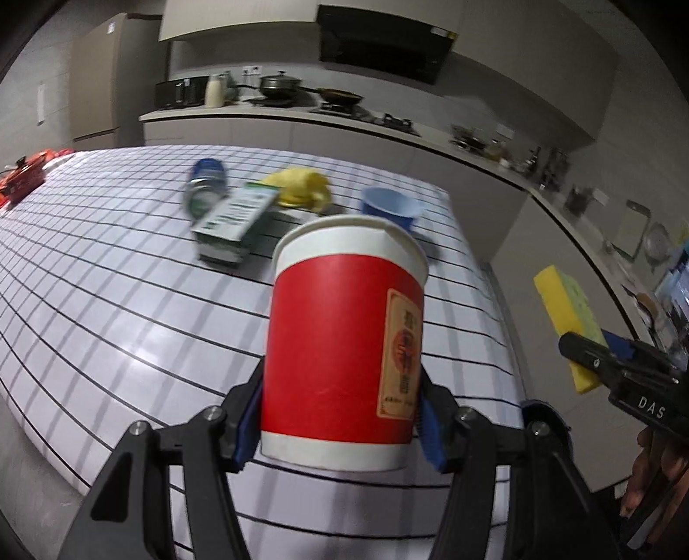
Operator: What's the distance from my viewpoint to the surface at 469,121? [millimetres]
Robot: 1664 mm
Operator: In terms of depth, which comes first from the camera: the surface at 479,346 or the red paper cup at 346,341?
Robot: the red paper cup at 346,341
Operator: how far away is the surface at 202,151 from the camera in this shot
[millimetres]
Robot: 511 mm
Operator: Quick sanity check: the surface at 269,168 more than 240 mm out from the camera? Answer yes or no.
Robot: yes
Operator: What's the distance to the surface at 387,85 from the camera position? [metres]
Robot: 1.600 m
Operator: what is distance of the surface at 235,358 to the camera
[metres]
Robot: 0.182 m
